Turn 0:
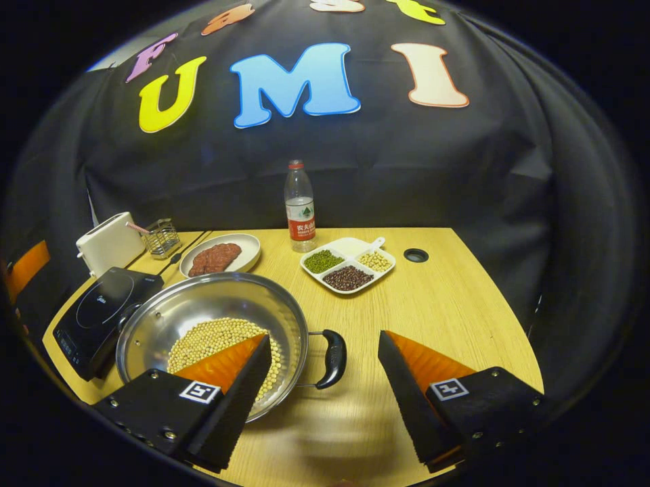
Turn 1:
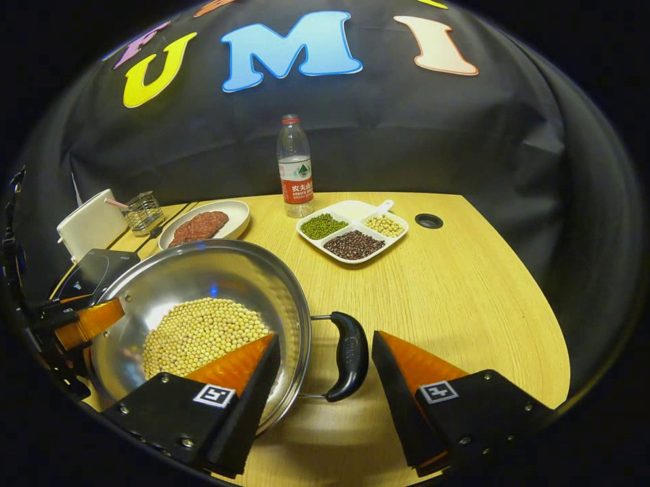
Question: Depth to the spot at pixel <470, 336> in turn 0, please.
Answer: Approximately 23.2 cm.

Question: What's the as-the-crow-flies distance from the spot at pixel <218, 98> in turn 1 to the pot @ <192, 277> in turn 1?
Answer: About 50.1 cm apart.

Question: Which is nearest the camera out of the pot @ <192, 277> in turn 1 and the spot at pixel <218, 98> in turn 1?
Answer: Should be the pot @ <192, 277> in turn 1.

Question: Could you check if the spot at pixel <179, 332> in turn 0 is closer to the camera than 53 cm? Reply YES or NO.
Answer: YES.

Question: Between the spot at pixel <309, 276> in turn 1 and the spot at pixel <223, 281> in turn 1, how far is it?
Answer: Around 11.2 cm, point to point.

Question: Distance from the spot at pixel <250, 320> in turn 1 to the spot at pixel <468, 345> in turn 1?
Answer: I'd say 23.6 cm.

